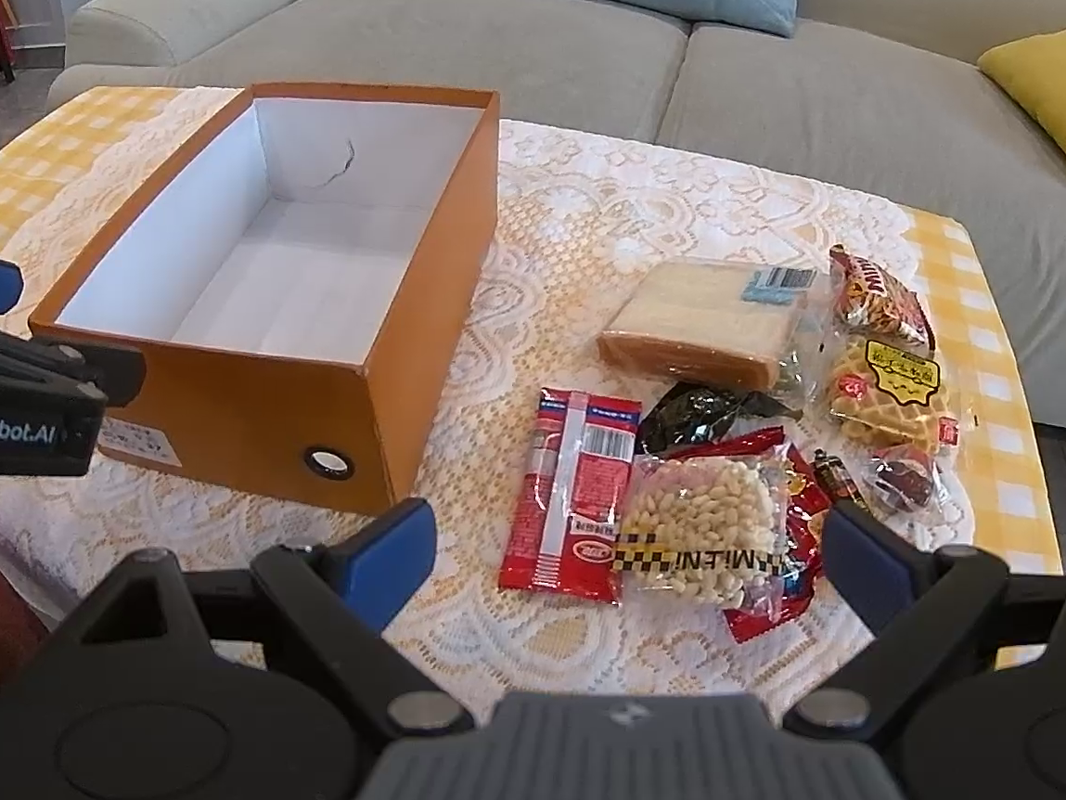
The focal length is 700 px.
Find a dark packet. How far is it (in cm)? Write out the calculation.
Location: (699, 415)
Edge pixels: (705, 385), (721, 439)
Size in the image = √((721 - 705)² + (439 - 385)²) = 56 px
True size ≈ 3.2 cm
Distance = focal length × true size / size in the image = 700 × 3.2 / 56 = 40.0 cm
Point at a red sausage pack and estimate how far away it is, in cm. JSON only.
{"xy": [575, 494], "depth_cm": 36.6}
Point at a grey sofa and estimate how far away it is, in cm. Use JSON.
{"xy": [828, 90], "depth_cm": 84.2}
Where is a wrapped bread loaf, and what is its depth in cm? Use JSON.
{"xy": [705, 317], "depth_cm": 43.6}
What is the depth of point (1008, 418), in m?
0.467
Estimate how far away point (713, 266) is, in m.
0.487
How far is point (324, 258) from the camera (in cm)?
49.0
